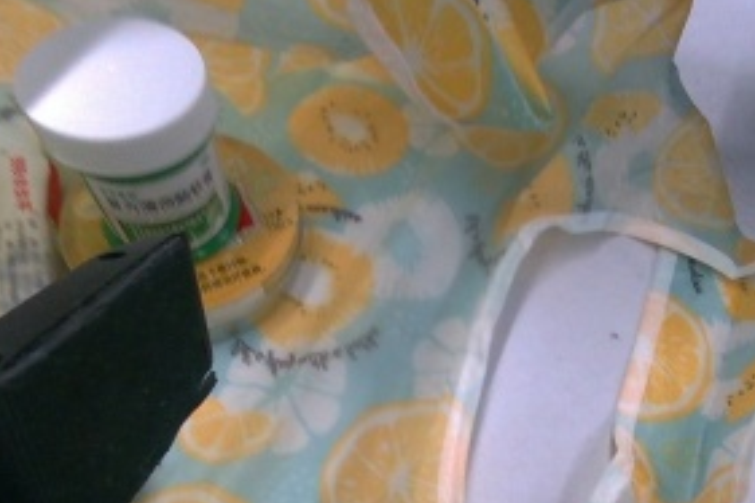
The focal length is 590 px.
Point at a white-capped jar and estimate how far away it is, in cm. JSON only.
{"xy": [116, 100], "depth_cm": 13.0}
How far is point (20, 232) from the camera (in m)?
0.17
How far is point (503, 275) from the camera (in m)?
0.21
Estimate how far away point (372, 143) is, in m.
0.23
